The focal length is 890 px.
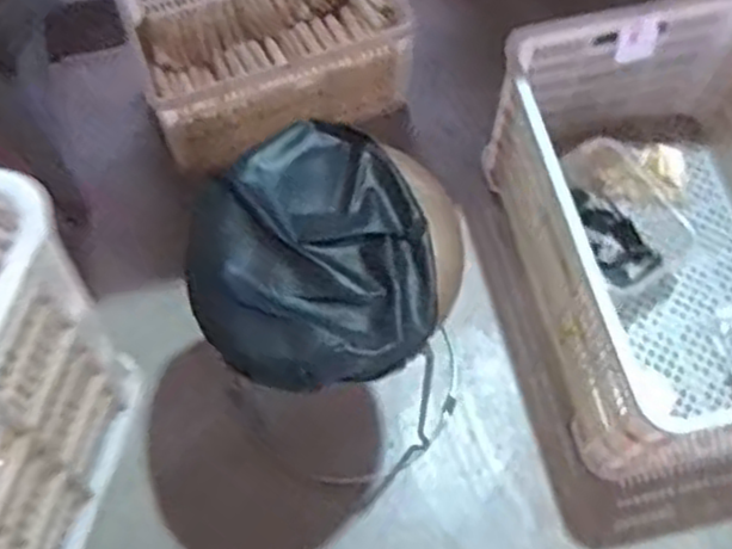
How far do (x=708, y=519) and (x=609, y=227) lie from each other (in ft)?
1.60

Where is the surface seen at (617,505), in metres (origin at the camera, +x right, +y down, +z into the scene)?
(0.377, 0.346, 1.370)

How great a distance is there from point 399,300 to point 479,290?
2.210ft

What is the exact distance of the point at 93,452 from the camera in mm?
826

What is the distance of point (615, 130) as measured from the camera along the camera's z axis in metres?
1.63

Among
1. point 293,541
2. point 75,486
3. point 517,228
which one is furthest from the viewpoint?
point 517,228

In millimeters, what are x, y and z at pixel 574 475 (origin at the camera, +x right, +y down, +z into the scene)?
(318, 306, 1387)

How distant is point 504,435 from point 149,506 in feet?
1.82

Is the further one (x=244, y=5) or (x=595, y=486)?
(x=244, y=5)

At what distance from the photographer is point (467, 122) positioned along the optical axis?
188.9 centimetres

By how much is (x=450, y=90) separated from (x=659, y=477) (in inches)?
35.63

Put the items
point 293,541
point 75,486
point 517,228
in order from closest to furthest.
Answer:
1. point 75,486
2. point 293,541
3. point 517,228

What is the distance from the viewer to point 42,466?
0.71 m

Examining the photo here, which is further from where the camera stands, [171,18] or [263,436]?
[171,18]

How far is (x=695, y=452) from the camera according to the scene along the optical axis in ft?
4.48

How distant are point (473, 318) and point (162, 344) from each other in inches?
21.03

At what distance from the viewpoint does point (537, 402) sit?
4.717ft

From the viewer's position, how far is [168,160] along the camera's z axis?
157.1cm

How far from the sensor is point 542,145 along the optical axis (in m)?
1.25

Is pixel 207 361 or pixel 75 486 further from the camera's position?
pixel 207 361

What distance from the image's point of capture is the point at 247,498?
1.35 meters

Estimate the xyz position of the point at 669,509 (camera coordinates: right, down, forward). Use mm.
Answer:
(457, 353, 1381)

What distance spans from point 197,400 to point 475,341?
1.531ft
